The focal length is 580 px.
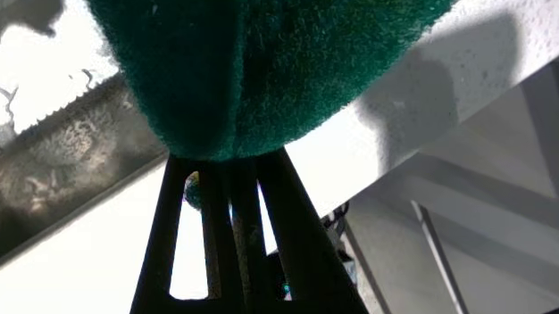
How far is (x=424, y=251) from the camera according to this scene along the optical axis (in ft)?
3.449

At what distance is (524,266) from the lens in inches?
31.13

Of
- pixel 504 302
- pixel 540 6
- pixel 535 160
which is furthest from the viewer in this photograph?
pixel 504 302

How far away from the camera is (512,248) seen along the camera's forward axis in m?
0.794

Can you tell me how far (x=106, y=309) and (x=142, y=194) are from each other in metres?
0.080

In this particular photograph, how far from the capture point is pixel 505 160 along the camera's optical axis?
71.2cm

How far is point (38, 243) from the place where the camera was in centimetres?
33.9

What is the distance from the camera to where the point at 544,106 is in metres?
0.606

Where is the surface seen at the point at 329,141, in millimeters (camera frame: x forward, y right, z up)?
(420, 32, 11)

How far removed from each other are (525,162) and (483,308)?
356 millimetres

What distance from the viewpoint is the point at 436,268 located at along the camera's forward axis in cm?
104.5

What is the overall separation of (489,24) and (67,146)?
36.8cm

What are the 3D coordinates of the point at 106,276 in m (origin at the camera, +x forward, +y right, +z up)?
(0.362, -0.111, -0.077)

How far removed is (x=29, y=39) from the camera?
502 mm

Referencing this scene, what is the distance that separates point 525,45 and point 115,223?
0.335 m

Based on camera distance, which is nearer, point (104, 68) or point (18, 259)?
point (18, 259)

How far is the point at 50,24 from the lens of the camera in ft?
1.665

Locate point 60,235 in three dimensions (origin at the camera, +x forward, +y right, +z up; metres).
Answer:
(0.343, -0.136, -0.049)

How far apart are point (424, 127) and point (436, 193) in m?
0.471

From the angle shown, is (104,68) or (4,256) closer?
(4,256)

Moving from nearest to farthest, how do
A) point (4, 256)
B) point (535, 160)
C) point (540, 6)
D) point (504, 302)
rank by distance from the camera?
point (4, 256)
point (540, 6)
point (535, 160)
point (504, 302)

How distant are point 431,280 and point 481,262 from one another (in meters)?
0.213
